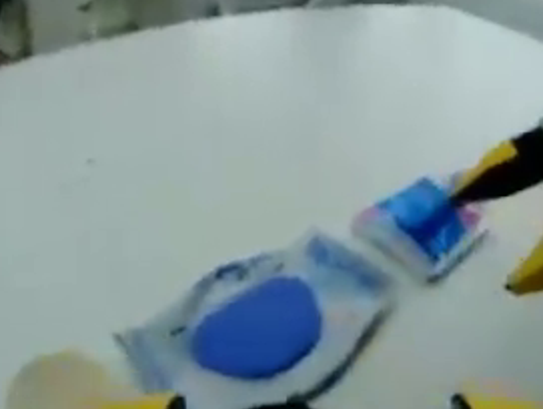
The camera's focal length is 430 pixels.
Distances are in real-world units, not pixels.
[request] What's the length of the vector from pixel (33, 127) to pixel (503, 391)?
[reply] 69 centimetres.
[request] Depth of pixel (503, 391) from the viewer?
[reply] 27 centimetres.
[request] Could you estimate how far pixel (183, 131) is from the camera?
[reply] 57 centimetres.
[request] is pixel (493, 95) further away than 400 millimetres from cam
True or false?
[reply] True.
